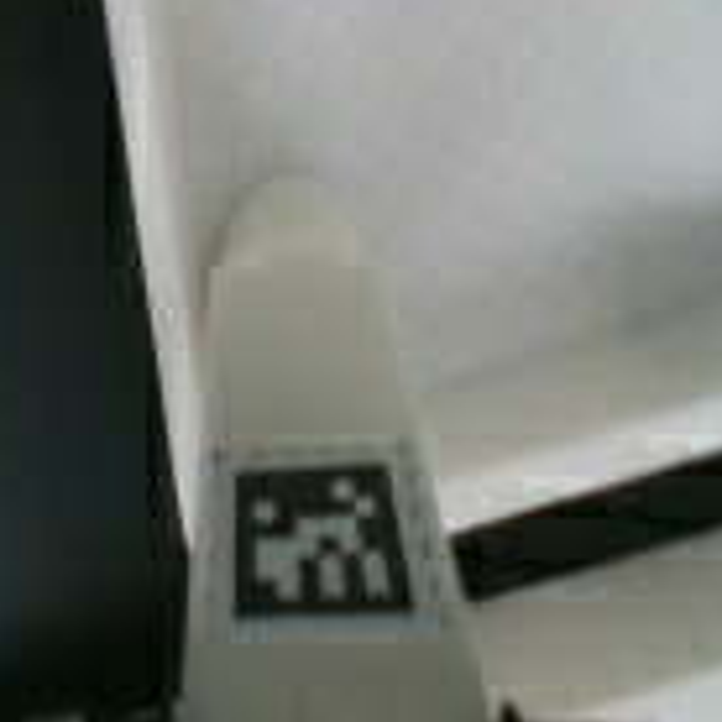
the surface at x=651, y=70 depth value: 18.4 cm
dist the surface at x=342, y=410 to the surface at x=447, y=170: 9.1 cm
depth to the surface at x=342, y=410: 9.9 cm
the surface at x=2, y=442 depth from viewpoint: 18.7 cm
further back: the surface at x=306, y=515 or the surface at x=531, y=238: The surface at x=531, y=238
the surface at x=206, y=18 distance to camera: 17.1 cm
